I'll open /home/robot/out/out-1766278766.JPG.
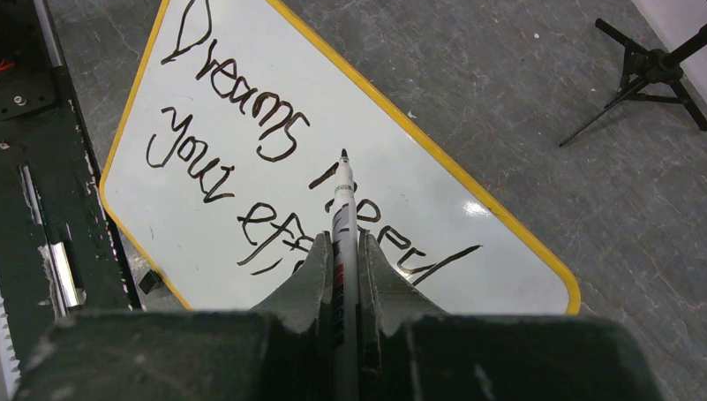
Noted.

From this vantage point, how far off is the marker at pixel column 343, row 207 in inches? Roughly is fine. 6
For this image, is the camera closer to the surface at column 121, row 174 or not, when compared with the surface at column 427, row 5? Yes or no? yes
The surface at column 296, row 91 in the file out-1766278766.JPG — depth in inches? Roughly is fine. 10
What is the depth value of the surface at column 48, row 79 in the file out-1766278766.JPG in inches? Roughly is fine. 17
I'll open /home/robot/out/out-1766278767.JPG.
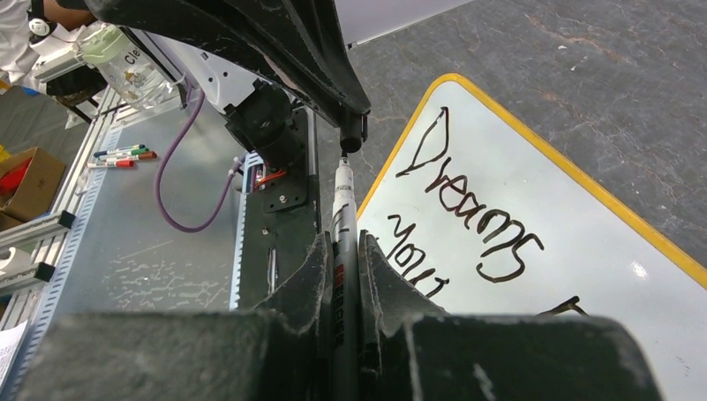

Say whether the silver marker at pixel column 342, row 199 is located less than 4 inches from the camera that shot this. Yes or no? no
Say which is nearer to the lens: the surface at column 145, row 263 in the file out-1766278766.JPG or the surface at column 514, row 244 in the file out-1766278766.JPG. surface at column 514, row 244 in the file out-1766278766.JPG
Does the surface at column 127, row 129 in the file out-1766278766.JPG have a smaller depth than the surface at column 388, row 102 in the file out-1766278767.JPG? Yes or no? yes
